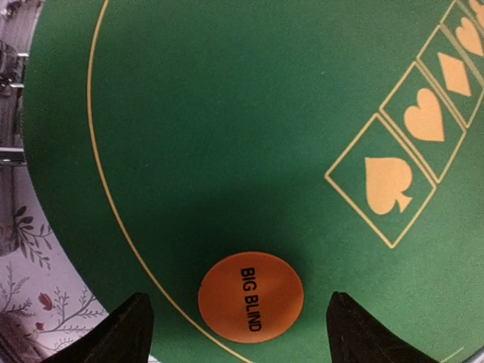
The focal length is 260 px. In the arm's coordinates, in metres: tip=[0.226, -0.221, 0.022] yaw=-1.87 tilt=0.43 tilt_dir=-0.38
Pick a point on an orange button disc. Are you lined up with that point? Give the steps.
Orange button disc: pixel (251, 294)
Where the gripper would land: (239, 293)
Offset right in the image ≈ 0.005 m
Offset up in the image ≈ 0.000 m
Image right, in the arm's axes = (cos(yaw), sin(yaw)) = (cos(-1.87), sin(-1.87)) = (-0.295, -0.956)
Image up, in the arm's axes = (-sin(yaw), cos(yaw)) = (0.956, -0.295)
Move = offset right × image right + offset up × image up = 0.005 × (-0.295, -0.956) + 0.000 × (0.956, -0.295) = (-0.001, -0.005) m
Goal = tip + move = (0.226, -0.221) + (-0.001, -0.005) = (0.225, -0.226) m
Length of the move = √((-0.001)² + (-0.005)²) = 0.005 m
Lined up (within 0.02 m)? 0.005 < 0.02, so yes
